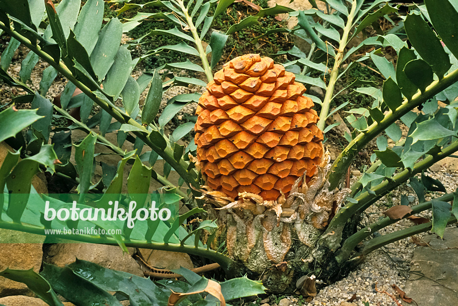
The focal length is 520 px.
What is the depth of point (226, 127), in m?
1.138
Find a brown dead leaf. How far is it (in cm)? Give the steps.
Position in the image: (397, 212)
Endpoints: (383, 214), (411, 209)
Size in the image = √((411 − 383)² + (214 − 209)²) = 28 px
Actual size ≈ 6.4 cm
Depth = focal length × actual size ÷ size in the image = 520 × 6.4 ÷ 28 = 118.9 cm
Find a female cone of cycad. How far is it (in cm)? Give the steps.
Position in the image: (256, 130)
Endpoints: (248, 54), (265, 198)
Size in the image = √((265 − 248)² + (198 − 54)²) = 145 px
Actual size ≈ 32.2 cm
Depth = focal length × actual size ÷ size in the image = 520 × 32.2 ÷ 145 = 115.5 cm
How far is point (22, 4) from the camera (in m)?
1.001
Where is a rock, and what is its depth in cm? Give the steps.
Position in the image: (93, 256)
Endpoints: (46, 250), (139, 266)
Size in the image = √((139 − 46)² + (266 − 250)²) = 94 px
Actual size ≈ 22.8 cm
Depth = focal length × actual size ÷ size in the image = 520 × 22.8 ÷ 94 = 126.1 cm
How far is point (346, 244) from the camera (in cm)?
128.7
